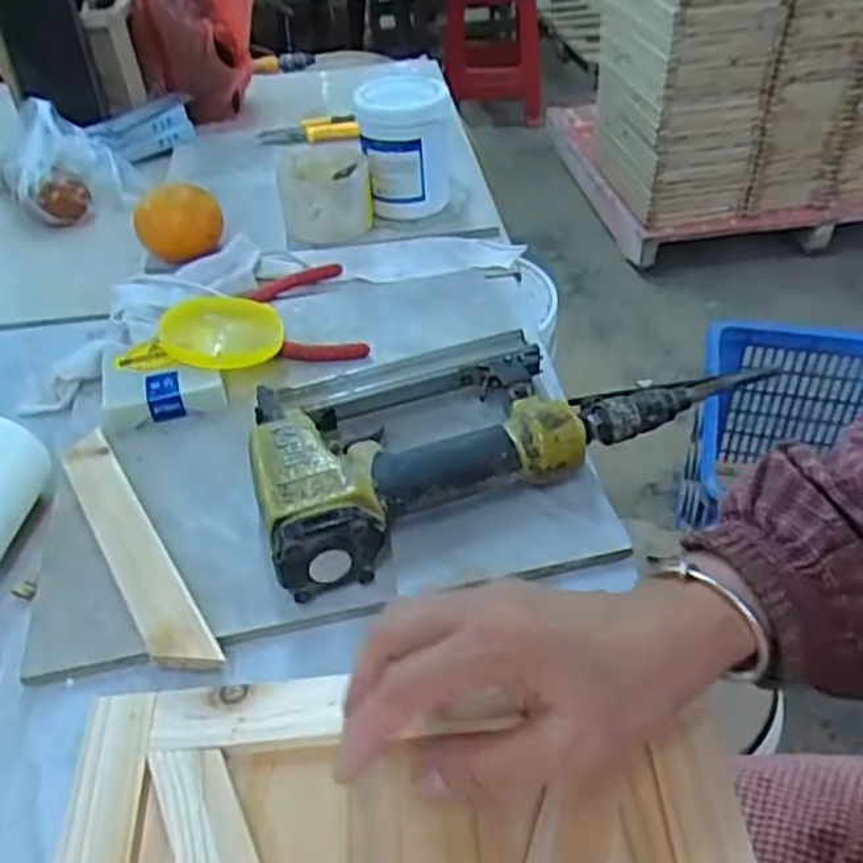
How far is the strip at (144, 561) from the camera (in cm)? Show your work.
Endpoints: (74, 443), (197, 666)
Physical size ≈ 13.5 cm
Size in pixels = sqrt((197 - 74)^2 + (666 - 443)^2) = 255 px
Focal length ≈ 780 px
Distance from the camera = focal length * physical size / size in pixels = 780 * 13.5 / 255 = 41.3 cm
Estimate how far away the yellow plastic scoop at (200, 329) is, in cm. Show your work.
Endpoints: (126, 351), (277, 355)
Physical size ≈ 10.3 cm
Size in pixels = sqrt((277 - 126)^2 + (355 - 351)^2) = 151 px
Distance from the camera = focal length * physical size / size in pixels = 780 * 10.3 / 151 = 53.2 cm
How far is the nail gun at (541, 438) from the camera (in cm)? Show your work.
Endpoints: (252, 485), (778, 369)
Physical size ≈ 30.6 cm
Size in pixels = sqrt((778 - 252)^2 + (485 - 369)^2) = 539 px
Distance from the camera = focal length * physical size / size in pixels = 780 * 30.6 / 539 = 44.3 cm
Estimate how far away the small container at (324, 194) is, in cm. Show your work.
Endpoints: (326, 144), (326, 245)
Physical size ≈ 8.6 cm
Size in pixels = 245 - 144 = 101 px
Distance from the camera = focal length * physical size / size in pixels = 780 * 8.6 / 101 = 66.4 cm
